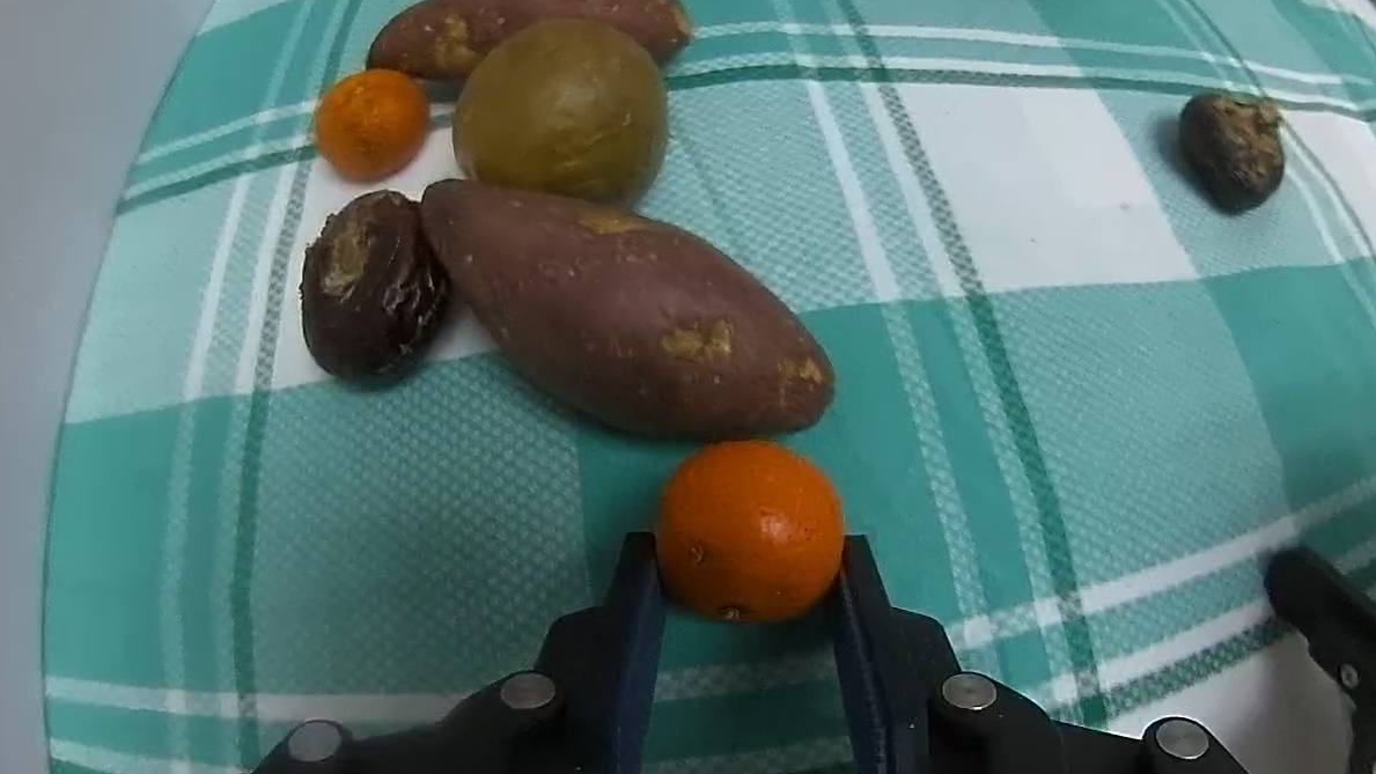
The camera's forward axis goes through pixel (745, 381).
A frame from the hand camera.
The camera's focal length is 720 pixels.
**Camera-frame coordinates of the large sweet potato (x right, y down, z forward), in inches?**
(-0.8, -0.4, 4.6)

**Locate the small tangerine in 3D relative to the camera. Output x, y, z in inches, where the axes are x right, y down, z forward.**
(-3.7, -2.5, 6.2)

